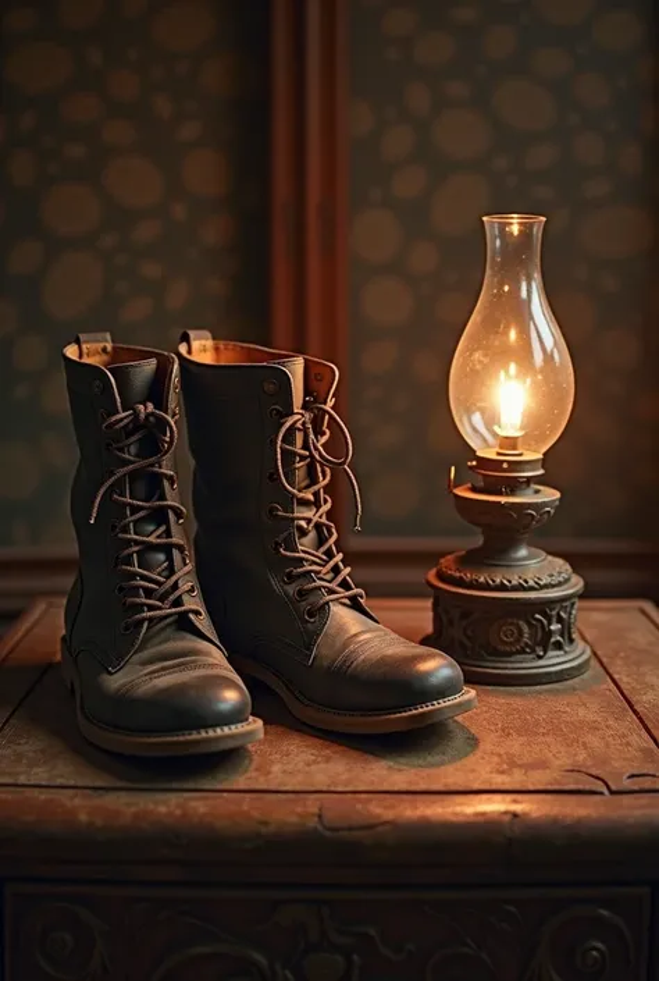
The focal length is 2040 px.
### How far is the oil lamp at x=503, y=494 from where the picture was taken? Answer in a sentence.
I'd estimate 4.7 ft.

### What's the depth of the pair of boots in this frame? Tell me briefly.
Around 4.6 ft.

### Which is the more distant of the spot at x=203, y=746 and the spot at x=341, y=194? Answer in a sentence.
The spot at x=341, y=194 is the more distant one.

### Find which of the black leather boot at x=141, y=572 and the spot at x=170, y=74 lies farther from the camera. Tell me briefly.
Looks like the spot at x=170, y=74.

